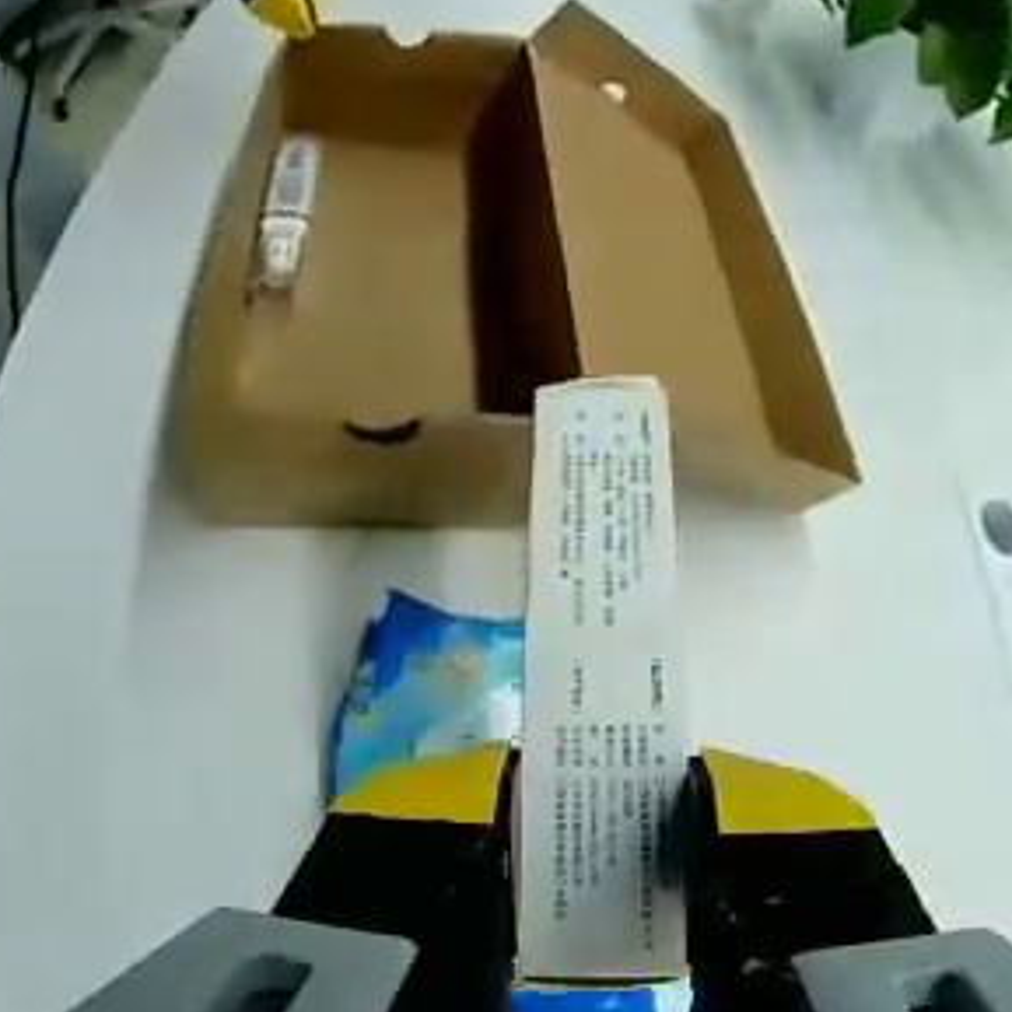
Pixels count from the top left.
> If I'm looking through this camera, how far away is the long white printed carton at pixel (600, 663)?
approx. 11.6 centimeters
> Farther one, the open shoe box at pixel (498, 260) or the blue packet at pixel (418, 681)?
the open shoe box
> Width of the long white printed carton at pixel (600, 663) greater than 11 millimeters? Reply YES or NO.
YES
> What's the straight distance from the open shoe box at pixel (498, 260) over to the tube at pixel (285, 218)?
approx. 12.5 centimeters
